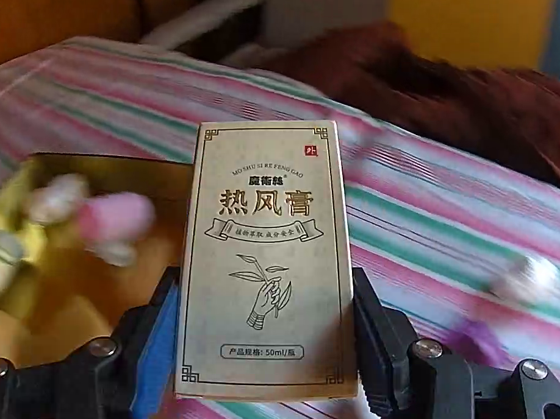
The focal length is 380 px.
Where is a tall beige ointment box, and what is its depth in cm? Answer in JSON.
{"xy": [268, 238], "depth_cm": 11.5}
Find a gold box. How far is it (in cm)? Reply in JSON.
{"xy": [143, 170], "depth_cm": 35.9}
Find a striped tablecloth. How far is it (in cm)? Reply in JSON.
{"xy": [509, 226], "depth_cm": 31.6}
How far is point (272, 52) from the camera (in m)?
1.06
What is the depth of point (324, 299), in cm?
10.3
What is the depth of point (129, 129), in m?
0.49
